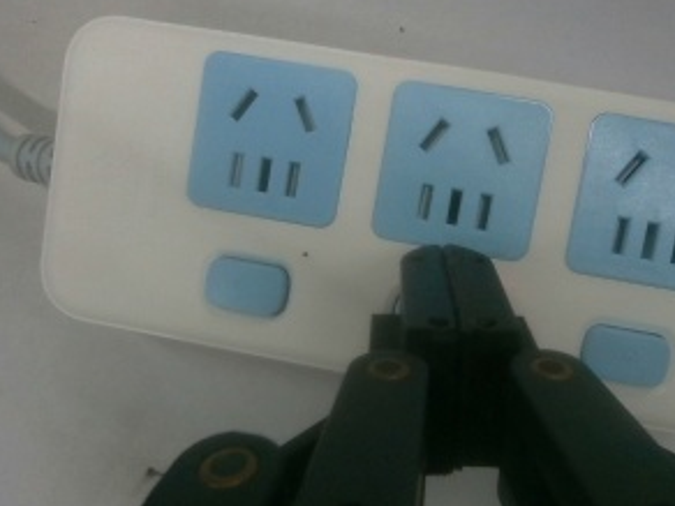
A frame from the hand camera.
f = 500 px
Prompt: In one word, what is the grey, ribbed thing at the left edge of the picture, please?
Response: Cable

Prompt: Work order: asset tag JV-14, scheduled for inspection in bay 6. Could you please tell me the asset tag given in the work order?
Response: JV-14

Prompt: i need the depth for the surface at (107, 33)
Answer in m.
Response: Approximately 0.117 metres.

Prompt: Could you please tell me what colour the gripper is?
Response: Black

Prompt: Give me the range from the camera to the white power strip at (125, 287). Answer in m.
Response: I'd estimate 0.119 metres.

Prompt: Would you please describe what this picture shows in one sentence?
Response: A black gripper is held over a white power strip with light blue sockets and buttons, lying on a pale grey surface.

